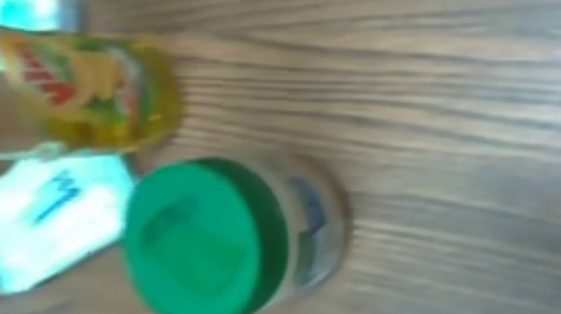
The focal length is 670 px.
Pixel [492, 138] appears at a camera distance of 11.1 inches.
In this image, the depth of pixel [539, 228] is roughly 10.8 inches.
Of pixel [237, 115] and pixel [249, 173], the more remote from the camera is pixel [237, 115].
